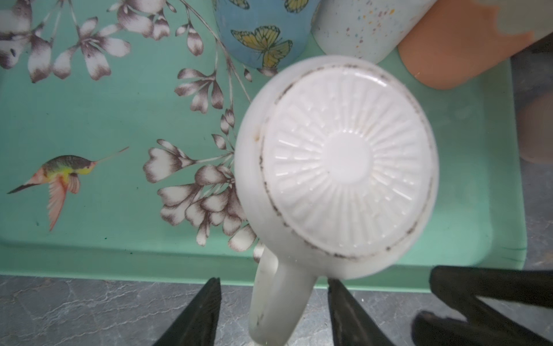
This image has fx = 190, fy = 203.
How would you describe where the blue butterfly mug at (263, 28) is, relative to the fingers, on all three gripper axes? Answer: left by 0.7 cm; up by 11.3 cm; forward by 10.0 cm
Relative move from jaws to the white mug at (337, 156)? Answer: right by 2.5 cm; up by 5.9 cm; forward by 1.1 cm
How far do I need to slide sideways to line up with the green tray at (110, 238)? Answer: left by 12.3 cm
